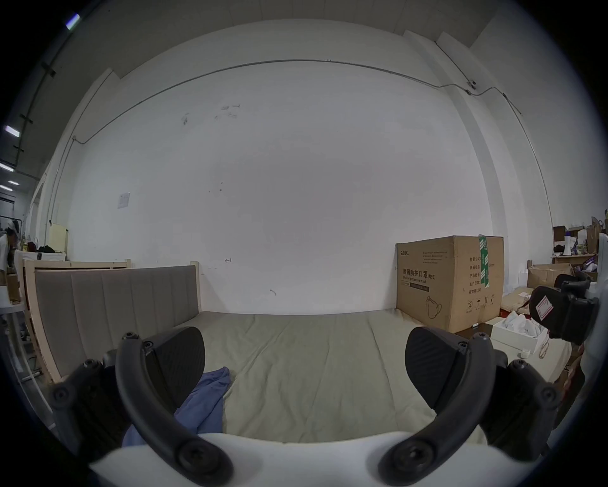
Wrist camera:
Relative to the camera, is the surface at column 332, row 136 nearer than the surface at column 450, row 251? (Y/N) N.
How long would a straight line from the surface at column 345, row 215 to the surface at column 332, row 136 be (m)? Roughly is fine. About 0.7 m.
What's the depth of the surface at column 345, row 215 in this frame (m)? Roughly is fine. About 1.3 m.
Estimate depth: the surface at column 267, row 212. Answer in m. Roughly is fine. About 1.3 m.
